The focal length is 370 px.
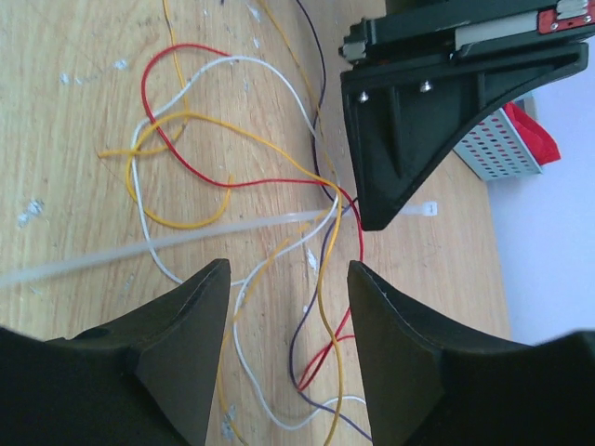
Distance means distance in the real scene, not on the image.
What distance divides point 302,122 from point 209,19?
0.305 ft

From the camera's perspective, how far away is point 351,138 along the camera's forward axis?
0.613ft

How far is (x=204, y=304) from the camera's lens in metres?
0.107

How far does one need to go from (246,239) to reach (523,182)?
1.849 ft

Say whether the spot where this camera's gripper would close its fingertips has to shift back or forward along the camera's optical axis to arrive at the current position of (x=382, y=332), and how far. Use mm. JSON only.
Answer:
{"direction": "back", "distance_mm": 52}

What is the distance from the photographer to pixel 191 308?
9.4 centimetres

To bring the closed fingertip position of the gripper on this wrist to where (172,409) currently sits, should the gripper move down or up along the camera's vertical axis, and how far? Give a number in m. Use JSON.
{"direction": "down", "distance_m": 0.023}

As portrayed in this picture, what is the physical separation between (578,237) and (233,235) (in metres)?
0.576

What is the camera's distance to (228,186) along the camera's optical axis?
0.716 ft

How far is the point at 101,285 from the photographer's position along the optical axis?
160 mm

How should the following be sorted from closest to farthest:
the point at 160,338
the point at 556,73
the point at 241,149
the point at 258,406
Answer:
the point at 160,338 → the point at 556,73 → the point at 258,406 → the point at 241,149

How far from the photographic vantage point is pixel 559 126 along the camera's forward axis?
0.577 meters

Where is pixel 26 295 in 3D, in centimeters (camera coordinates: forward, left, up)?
(14.0, 10.6, -2.7)

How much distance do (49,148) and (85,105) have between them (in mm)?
27

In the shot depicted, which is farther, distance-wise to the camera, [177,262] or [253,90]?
[253,90]

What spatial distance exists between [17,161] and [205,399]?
0.396 ft

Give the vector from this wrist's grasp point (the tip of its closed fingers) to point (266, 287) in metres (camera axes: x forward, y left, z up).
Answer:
(0.079, 0.015, -0.021)

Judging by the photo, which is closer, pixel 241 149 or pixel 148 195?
pixel 148 195

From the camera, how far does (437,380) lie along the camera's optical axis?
6.0cm

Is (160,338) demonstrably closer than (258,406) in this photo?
Yes

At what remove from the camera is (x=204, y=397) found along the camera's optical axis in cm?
10.9

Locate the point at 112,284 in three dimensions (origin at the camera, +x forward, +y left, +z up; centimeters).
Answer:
(16.3, 8.4, -2.7)

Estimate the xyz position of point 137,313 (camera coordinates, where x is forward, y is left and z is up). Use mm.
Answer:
(88, 39, -21)

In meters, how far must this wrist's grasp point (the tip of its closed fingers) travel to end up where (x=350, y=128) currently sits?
0.082

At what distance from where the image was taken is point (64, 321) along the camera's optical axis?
5.81 inches

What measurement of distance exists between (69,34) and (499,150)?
49.0 cm

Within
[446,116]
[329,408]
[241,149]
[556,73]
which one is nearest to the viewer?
[556,73]
